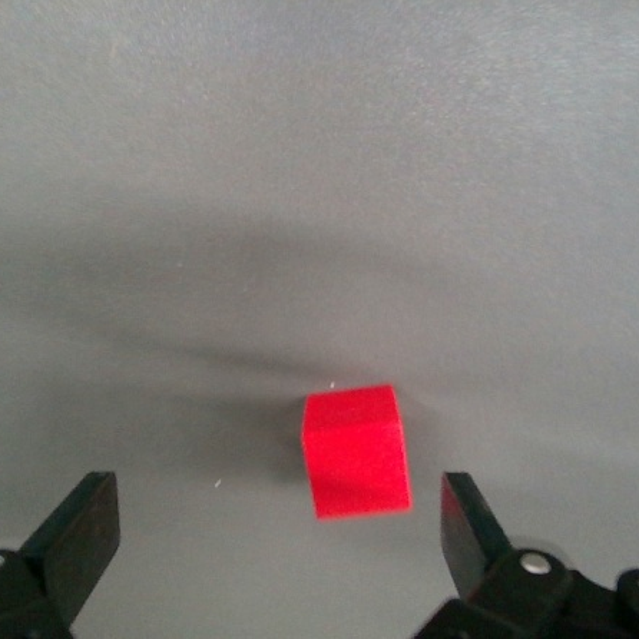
Q1. Determine whether the red cube is wider than 5 cm. (yes/no)
A1. No.

